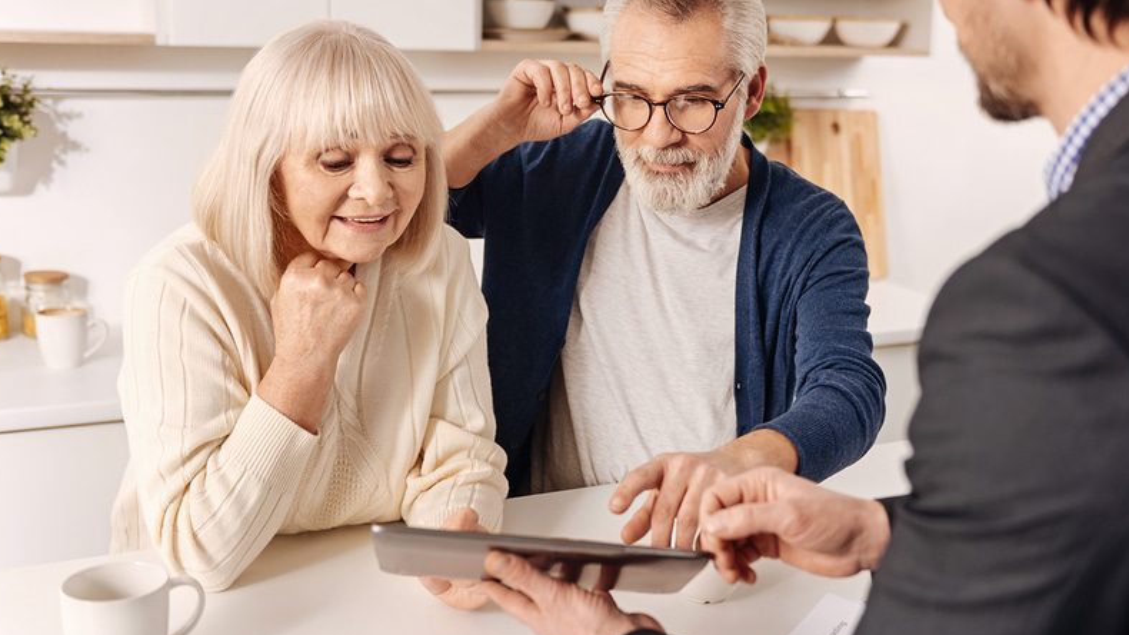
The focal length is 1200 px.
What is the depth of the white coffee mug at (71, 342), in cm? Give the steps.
Edges: (35, 337), (107, 337)
True size ≈ 14.8 cm
Apparent size = 107 - 35 = 72 px
Depth = focal length * true size / apparent size = 1200 * 14.8 / 72 = 246.7 cm
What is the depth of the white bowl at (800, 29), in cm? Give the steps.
Edges: (768, 28), (831, 30)
True size ≈ 16.8 cm
Apparent size = sqrt((831 - 768)^2 + (30 - 28)^2) = 63 px
Depth = focal length * true size / apparent size = 1200 * 16.8 / 63 = 320.0 cm
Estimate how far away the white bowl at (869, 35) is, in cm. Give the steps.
Edges: (833, 30), (903, 32)
True size ≈ 18.9 cm
Apparent size = sqrt((903 - 833)^2 + (32 - 30)^2) = 70 px
Depth = focal length * true size / apparent size = 1200 * 18.9 / 70 = 324.0 cm
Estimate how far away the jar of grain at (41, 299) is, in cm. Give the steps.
Edges: (35, 269), (35, 336)
True size ≈ 14.8 cm
Apparent size = 336 - 269 = 67 px
Depth = focal length * true size / apparent size = 1200 * 14.8 / 67 = 265.1 cm
